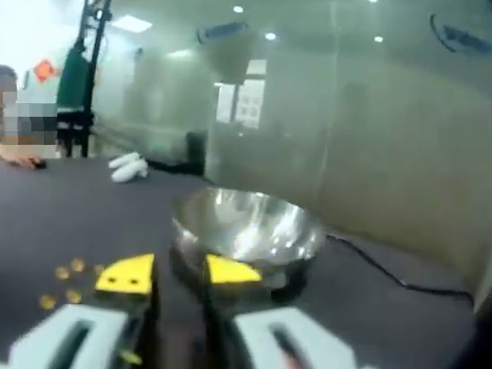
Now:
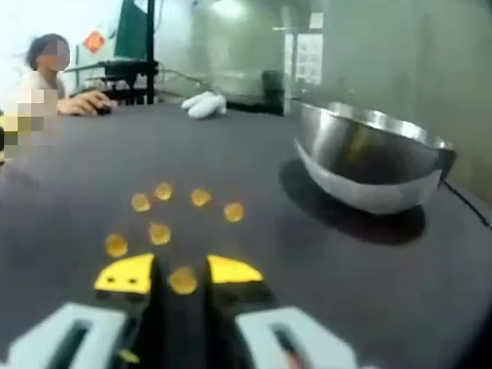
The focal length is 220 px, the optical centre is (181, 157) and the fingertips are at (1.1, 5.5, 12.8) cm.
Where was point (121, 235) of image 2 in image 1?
[50, 295]
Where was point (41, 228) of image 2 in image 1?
out of view
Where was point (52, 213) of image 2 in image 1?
[3, 274]
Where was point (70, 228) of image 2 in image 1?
[16, 288]
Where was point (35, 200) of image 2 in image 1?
out of view
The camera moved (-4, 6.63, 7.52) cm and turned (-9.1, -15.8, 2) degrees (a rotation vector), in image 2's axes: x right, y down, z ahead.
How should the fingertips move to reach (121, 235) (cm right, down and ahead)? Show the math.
In image 1: (50, 295)
Lens distortion: too large to triangulate
Depth: about 14.8 cm
Right of the camera: about -4.3 cm
Down from the camera: about 5.7 cm
Offset = (right, down, depth) - fingertips = (-4.3, 5.7, 14.8) - (1.1, 5.5, 12.8) = (-5.4, 0.2, 2.0) cm
If I closed now, would that point be between the fingertips? no
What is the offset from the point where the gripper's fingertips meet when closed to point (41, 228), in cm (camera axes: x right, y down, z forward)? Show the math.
In image 1: out of view, so can't triangulate
Depth: about 14.3 cm
Right of the camera: about -11.2 cm
Down from the camera: about 5.7 cm
Offset = (right, down, depth) - fingertips = (-11.2, 5.7, 14.3) - (1.1, 5.5, 12.8) = (-12.3, 0.2, 1.5) cm
If I closed now, would that point be between the fingertips? no
